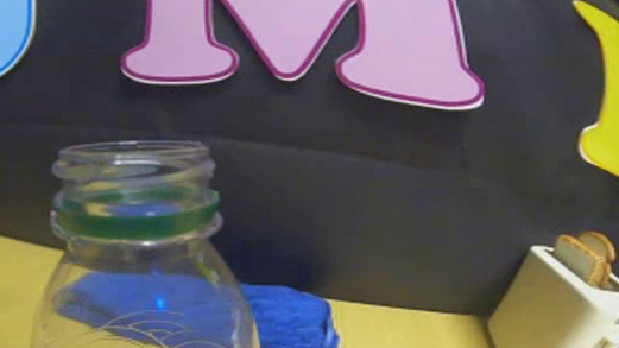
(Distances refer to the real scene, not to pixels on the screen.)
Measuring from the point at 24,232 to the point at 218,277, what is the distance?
2.073 ft

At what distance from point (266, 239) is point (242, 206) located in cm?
6.2

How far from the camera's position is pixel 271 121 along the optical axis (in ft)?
1.58

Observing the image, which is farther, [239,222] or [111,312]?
[239,222]

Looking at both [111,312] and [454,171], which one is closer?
[111,312]

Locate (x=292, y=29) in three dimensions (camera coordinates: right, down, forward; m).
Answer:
(-0.003, -0.196, 0.448)

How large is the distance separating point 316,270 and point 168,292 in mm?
483

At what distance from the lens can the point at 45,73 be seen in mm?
450

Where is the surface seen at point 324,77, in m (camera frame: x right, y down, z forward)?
(0.027, -0.130, 0.466)

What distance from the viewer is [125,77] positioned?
1.514 feet

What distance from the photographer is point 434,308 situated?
0.55 m

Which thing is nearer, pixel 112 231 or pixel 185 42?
pixel 112 231

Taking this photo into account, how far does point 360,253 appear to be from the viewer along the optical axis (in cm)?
53.2

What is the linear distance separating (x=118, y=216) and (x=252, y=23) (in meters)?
0.43

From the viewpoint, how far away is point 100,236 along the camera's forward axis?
0.07m

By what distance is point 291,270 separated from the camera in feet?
1.79

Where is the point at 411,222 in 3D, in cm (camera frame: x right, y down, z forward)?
(14.1, 6.4, 51.7)

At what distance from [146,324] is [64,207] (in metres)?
0.04

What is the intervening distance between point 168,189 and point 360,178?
43.3cm

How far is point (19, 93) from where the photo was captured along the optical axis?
1.479 ft

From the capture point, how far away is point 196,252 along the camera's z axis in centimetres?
8.7
